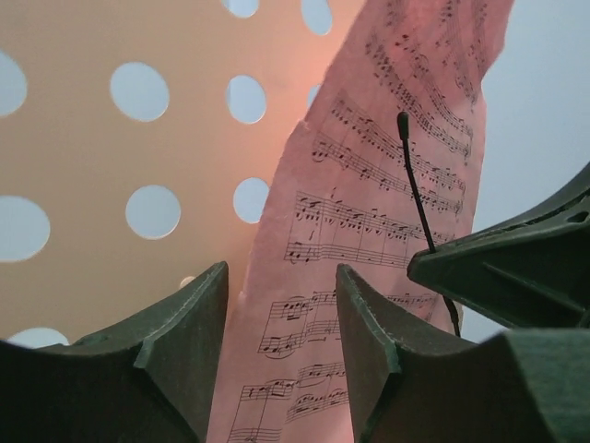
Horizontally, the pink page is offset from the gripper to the right.
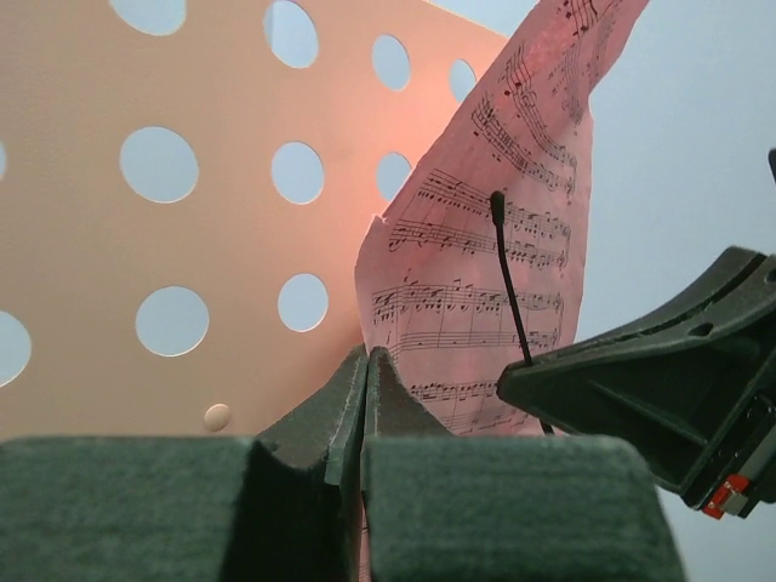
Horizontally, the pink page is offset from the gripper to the right.
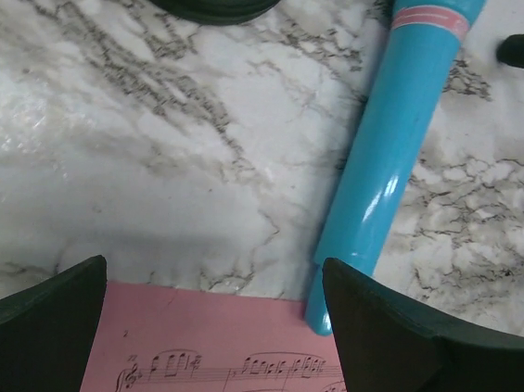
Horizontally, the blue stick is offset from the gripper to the right.
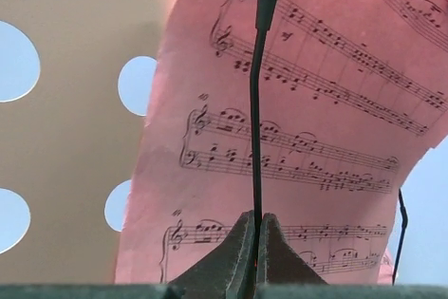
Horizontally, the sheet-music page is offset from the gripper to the right.
